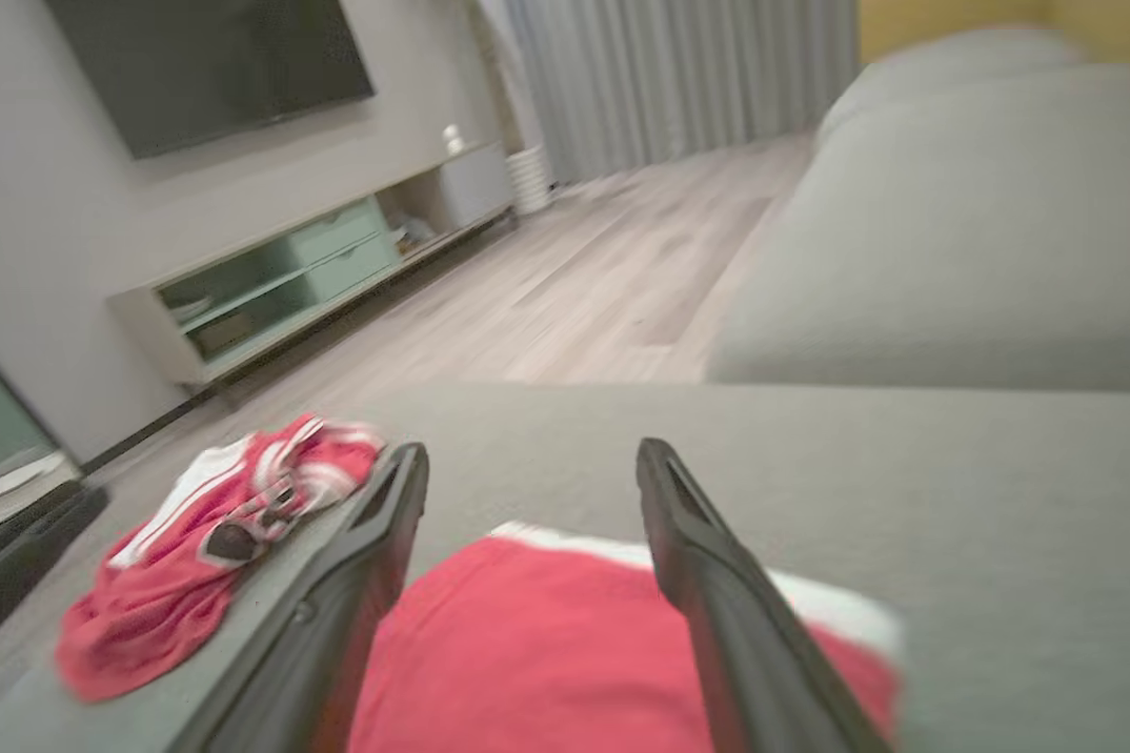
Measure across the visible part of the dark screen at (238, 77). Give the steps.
Physical size ≈ 118.0 cm
Opposite edges: (86, 77), (367, 77)
Size in the image = 367 - 86 = 281 px
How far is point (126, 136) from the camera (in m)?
1.754
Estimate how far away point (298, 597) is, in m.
0.074
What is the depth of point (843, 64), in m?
2.747
